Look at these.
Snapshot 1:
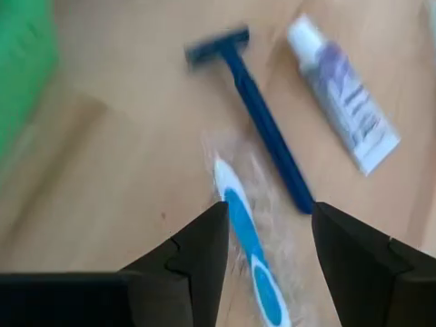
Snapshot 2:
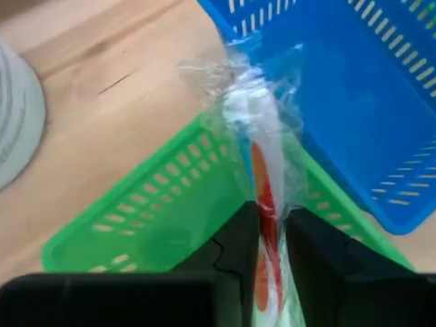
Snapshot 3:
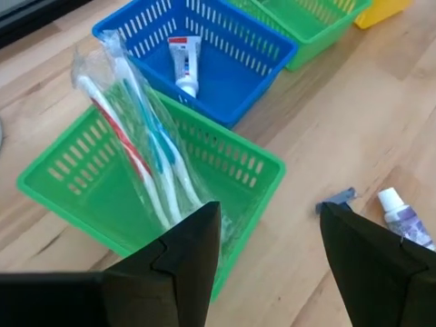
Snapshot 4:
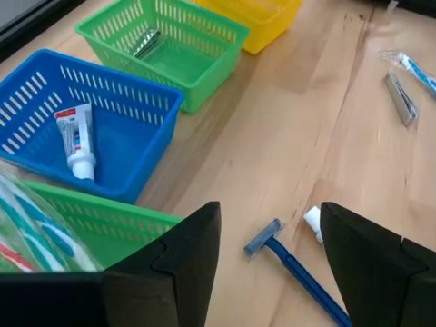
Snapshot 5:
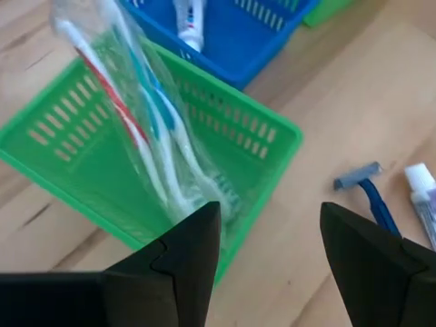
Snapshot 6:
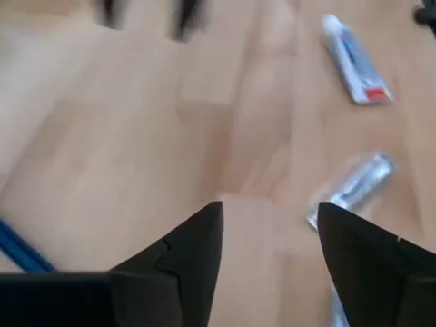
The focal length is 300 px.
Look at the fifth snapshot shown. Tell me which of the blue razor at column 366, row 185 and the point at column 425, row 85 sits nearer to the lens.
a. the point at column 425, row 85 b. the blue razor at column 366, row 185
b.

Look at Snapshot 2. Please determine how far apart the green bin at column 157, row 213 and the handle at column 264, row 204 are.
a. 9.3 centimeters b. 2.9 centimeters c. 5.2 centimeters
a.

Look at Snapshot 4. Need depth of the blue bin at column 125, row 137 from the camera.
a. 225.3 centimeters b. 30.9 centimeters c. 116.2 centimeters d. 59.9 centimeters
b.

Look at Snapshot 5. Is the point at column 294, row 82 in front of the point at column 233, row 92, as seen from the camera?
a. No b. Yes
a.

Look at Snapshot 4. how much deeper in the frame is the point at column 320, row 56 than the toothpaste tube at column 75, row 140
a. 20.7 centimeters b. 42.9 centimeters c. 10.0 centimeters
c.

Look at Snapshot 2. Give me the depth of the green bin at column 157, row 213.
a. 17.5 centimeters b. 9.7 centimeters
a.

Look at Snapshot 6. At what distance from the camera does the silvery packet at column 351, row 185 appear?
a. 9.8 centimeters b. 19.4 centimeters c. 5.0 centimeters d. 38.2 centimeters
b.

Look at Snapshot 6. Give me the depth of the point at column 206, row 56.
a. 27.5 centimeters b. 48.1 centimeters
a.

